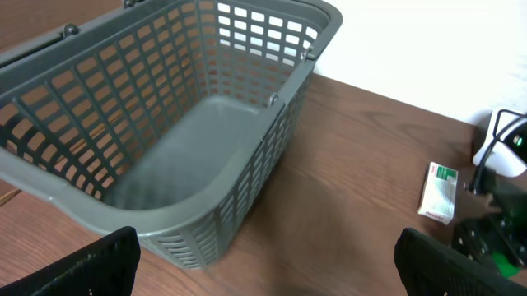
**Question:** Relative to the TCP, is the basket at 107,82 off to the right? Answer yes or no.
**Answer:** no

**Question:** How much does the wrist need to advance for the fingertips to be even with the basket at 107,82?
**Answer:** The basket at 107,82: 317 mm.

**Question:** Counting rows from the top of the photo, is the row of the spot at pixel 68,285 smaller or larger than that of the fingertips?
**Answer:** The row number is larger for the spot at pixel 68,285.

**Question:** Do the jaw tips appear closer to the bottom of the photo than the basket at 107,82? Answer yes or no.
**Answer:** Yes.

